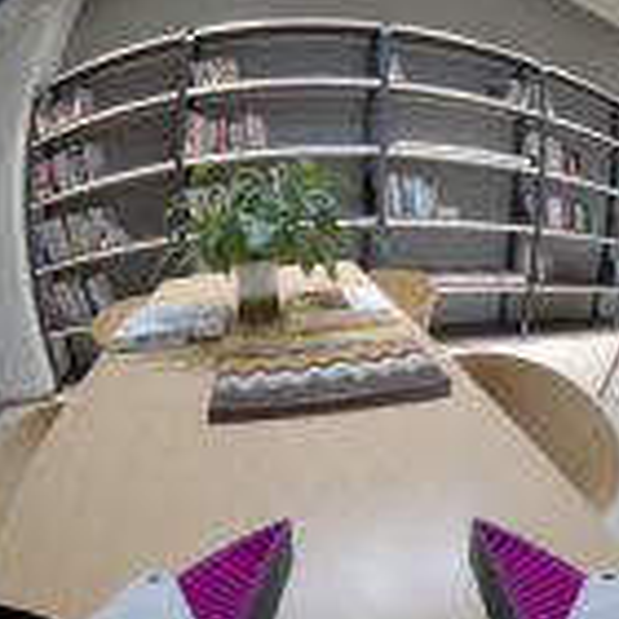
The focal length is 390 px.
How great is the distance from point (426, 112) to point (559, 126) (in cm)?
101.7

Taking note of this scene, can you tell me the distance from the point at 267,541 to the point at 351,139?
94.38 inches

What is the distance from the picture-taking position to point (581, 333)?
8.146 ft

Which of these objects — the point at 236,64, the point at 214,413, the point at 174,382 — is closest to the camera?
the point at 214,413

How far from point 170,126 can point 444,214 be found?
1.789m

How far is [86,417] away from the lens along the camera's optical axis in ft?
1.729

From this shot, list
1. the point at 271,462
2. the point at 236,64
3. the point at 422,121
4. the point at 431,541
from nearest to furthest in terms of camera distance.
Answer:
the point at 431,541 → the point at 271,462 → the point at 236,64 → the point at 422,121

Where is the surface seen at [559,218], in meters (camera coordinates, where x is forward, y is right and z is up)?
(2.320, 1.739, 0.735)

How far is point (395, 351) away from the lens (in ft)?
2.087

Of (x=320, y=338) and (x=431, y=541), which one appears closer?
(x=431, y=541)

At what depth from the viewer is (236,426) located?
1.596ft

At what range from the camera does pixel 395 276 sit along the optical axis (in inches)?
51.50

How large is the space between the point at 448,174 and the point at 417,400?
2.217 meters

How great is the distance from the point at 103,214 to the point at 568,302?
11.515 ft

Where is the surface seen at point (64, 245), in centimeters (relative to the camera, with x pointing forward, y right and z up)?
(202.5, -155.6, 46.8)

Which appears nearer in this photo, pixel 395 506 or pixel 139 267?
pixel 395 506

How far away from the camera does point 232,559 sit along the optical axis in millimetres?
111

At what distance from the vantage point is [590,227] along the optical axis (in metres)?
2.368

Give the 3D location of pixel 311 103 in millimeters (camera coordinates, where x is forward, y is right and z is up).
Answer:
(2124, -39, 1263)

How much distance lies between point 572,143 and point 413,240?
5.045 feet

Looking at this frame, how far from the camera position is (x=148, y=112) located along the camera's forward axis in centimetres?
195.6

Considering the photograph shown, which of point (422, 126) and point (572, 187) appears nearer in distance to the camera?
point (422, 126)

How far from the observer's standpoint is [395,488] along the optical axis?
0.358 meters
